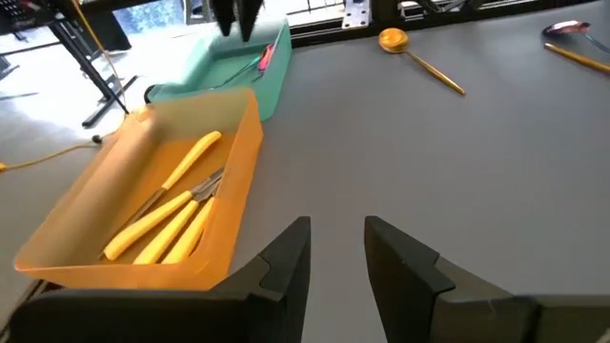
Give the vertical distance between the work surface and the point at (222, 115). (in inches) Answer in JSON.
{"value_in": 1.4}
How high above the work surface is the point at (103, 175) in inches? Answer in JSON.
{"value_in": 1.9}
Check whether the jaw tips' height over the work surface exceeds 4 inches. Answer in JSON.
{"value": true}
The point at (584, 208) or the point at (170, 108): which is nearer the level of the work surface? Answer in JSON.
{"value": "point at (584, 208)"}
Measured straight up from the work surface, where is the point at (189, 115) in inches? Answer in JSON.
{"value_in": 1.6}
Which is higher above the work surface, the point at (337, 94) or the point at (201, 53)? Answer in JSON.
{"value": "point at (201, 53)"}
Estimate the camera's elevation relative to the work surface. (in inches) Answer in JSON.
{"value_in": 10.3}
